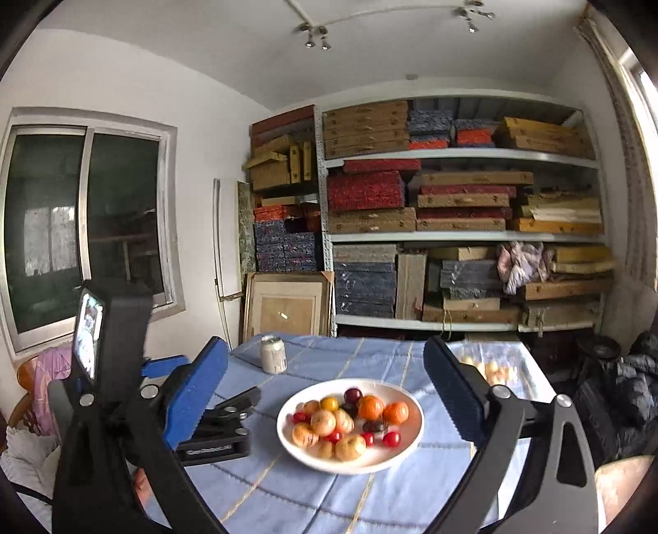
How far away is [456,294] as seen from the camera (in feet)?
4.225

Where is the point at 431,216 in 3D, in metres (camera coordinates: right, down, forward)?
(0.600, -0.306, 1.320)

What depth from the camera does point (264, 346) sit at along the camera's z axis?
604 mm

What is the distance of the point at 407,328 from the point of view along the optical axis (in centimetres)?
144.2

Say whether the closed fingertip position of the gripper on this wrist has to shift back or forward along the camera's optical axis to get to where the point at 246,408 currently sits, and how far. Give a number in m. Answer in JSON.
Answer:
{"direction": "forward", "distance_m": 0.040}

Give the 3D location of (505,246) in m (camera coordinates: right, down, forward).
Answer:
(1.051, -0.138, 1.195)

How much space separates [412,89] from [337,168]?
105.0 cm

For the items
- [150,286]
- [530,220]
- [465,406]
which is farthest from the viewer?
[150,286]

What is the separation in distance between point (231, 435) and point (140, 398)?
8.6 centimetres

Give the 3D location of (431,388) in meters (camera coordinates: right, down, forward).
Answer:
(0.238, 0.266, 0.486)

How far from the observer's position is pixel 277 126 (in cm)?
174.3

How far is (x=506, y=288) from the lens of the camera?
3.626ft

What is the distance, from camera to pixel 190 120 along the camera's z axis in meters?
1.328

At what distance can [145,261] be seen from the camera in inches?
49.04

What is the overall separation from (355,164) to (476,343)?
106.9cm

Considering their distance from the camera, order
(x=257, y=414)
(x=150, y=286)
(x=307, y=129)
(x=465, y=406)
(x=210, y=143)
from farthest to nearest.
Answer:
(x=307, y=129) → (x=210, y=143) → (x=150, y=286) → (x=257, y=414) → (x=465, y=406)

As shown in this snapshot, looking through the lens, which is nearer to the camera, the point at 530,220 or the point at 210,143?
the point at 530,220

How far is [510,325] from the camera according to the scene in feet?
3.803

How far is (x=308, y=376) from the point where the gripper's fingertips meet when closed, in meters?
0.522

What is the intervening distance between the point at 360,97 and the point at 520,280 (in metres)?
1.861

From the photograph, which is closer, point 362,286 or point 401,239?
point 401,239

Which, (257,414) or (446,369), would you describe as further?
(257,414)

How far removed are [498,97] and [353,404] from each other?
1.761 m

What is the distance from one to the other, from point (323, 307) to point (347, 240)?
433 millimetres

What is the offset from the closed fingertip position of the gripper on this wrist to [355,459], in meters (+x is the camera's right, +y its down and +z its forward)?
(0.045, 0.248, 0.170)

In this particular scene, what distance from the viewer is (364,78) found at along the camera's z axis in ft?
5.310

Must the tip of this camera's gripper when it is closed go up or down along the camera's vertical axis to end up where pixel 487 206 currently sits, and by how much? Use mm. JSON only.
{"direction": "up", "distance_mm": 382}
